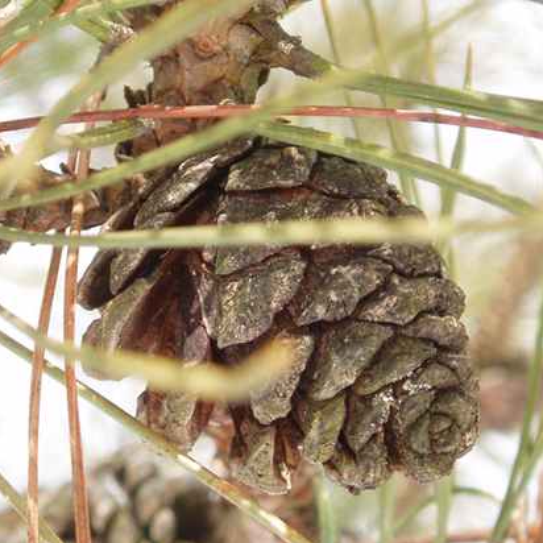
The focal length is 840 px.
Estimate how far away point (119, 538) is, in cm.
15.9
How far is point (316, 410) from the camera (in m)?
0.094
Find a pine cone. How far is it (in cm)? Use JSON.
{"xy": [309, 302], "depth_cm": 9.3}
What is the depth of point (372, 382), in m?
0.093
